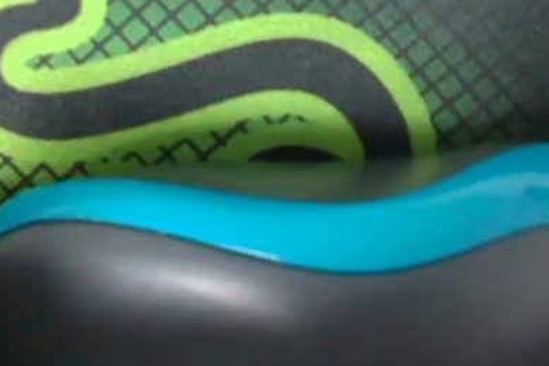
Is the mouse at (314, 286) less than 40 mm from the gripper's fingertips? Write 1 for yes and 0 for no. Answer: 1
